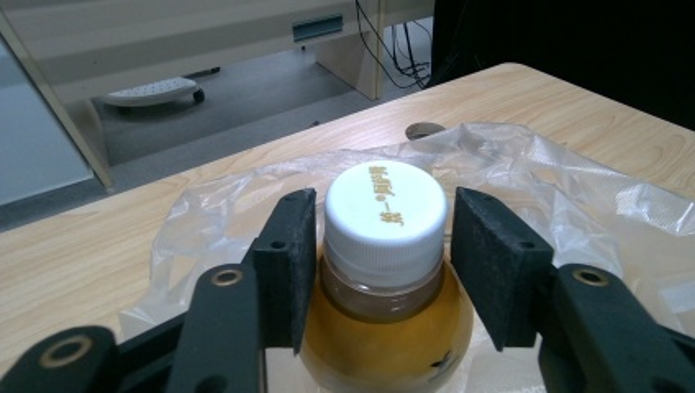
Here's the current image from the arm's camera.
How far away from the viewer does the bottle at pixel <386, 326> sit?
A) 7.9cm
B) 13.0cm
A)
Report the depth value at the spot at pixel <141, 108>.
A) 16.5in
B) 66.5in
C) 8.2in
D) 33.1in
B)
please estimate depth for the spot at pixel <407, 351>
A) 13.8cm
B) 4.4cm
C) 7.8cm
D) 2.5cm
C)
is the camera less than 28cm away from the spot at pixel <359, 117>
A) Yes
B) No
B)
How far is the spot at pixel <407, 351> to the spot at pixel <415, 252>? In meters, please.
0.025m
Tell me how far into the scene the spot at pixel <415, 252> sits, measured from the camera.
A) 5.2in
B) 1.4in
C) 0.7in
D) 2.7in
D)
